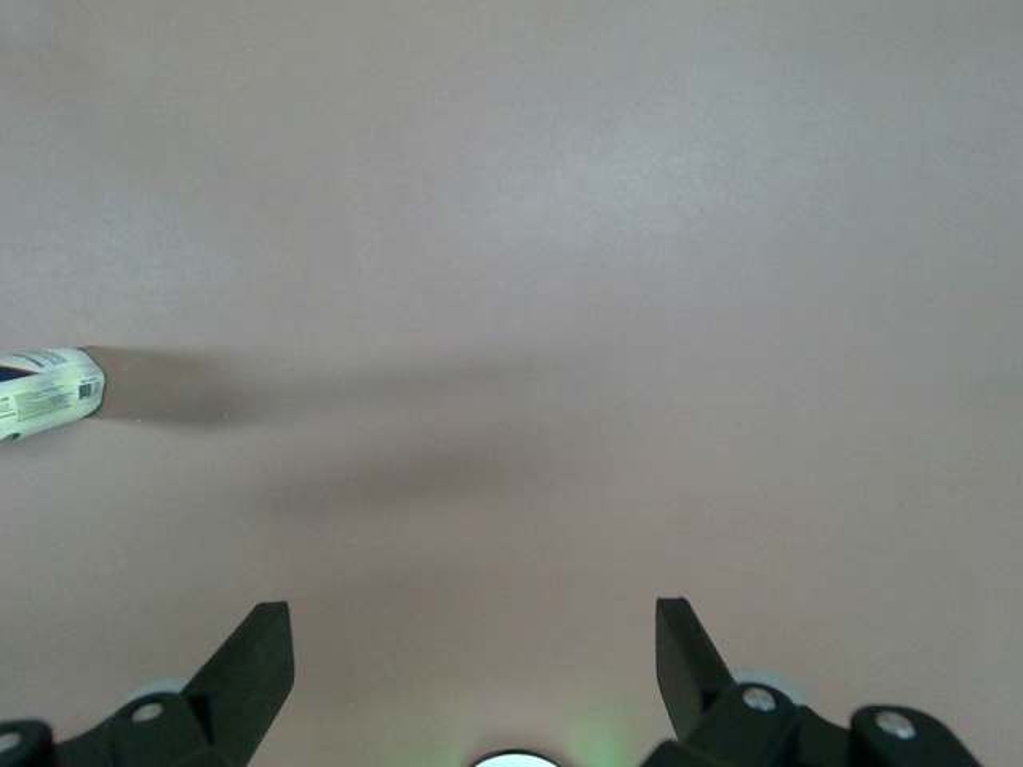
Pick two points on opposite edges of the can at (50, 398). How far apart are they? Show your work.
Real size ≈ 7.1 cm
Edge pixels: (41, 350), (56, 426)
Size in the image = √((56 − 41)² + (426 − 350)²) = 77 px
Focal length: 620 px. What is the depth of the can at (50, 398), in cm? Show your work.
Distance = focal length × real size ÷ size in the image = 620 × 7.1 ÷ 77 = 57.2 cm
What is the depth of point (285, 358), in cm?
60.7
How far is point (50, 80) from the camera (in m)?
0.56
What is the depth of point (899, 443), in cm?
61.1
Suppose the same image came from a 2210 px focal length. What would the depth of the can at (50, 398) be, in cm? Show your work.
Distance = focal length × real size ÷ size in the image = 2210 × 7.1 ÷ 77 = 203.8 cm
